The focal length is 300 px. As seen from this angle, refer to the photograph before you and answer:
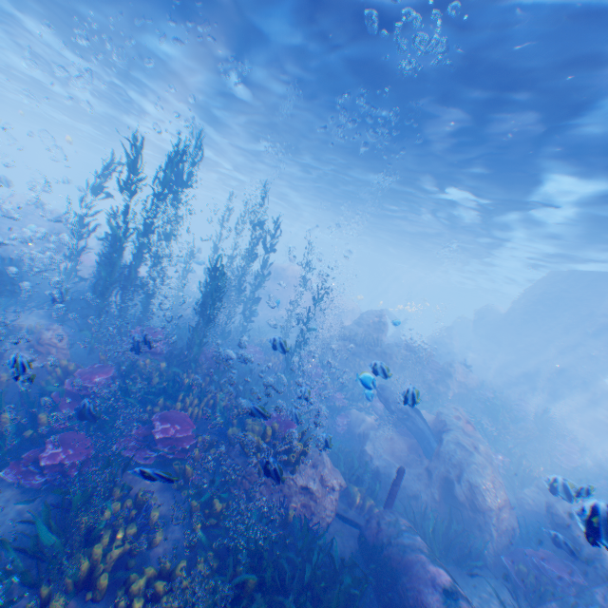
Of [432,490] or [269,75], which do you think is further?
[269,75]

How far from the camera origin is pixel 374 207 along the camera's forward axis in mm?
26859

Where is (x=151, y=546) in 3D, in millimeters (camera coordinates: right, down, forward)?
(-2725, 4338, 5434)

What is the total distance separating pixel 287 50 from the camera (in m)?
10.8

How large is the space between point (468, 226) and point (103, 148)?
170 ft

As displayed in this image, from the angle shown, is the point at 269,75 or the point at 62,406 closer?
the point at 62,406

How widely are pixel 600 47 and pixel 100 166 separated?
303ft

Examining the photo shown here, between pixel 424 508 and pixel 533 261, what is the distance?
26278mm

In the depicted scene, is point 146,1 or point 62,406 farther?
point 146,1

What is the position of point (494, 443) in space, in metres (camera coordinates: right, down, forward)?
(9.60, 7.02, 15.33)

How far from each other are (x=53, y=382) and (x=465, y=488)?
11913 mm

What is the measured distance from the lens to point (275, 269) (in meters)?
27.3

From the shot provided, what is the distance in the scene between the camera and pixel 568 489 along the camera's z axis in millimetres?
7082

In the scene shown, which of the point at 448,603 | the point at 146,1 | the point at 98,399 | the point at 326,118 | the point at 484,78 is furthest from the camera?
the point at 326,118

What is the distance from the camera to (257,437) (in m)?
7.20

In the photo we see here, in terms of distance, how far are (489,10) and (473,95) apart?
3002 millimetres

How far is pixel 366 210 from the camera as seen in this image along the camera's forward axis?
28.8 m

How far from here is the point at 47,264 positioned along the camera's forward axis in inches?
714

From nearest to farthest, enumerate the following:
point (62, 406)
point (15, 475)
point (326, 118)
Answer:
point (15, 475), point (62, 406), point (326, 118)

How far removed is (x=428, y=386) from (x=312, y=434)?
979 centimetres

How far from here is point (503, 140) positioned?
11586 millimetres

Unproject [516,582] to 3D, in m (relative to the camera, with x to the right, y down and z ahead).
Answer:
(5.28, 6.93, 7.55)

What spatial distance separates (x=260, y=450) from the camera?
22.9ft
